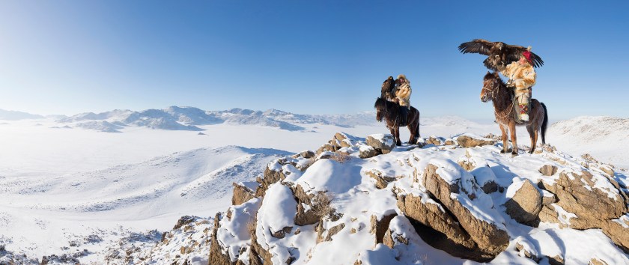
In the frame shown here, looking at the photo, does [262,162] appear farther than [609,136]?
Yes

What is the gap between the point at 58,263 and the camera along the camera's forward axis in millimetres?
18359

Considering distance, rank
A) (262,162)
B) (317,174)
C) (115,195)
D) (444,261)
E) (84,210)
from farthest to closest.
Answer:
(262,162), (115,195), (84,210), (317,174), (444,261)

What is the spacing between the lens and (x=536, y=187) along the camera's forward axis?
20.3 feet

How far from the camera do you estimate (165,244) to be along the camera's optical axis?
607 inches

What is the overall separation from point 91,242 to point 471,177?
118ft

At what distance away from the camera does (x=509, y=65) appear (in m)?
7.52

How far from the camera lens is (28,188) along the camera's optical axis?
5238cm

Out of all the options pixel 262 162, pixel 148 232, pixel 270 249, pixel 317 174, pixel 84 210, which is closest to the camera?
pixel 270 249

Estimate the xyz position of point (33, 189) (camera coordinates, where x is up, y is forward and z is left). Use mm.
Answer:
(-12183, 52031, 60593)

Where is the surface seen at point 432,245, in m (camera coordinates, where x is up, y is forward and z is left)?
(-2.70, 5.74, -2.80)

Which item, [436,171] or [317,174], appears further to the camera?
[317,174]

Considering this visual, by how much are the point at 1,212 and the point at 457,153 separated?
2311 inches

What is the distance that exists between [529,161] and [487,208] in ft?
10.1

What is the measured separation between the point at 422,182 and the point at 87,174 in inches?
3285

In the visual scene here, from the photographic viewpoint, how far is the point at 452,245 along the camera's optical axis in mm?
5668

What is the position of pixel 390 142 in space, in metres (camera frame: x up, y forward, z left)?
(-0.42, 10.08, -3.17)

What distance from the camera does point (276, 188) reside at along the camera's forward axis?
8.12 m

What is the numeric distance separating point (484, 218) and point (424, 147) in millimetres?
5371

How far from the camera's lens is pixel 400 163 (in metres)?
8.59

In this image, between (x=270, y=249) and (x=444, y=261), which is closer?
(x=444, y=261)

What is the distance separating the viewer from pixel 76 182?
5662 centimetres

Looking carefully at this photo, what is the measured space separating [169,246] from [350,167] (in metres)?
12.7
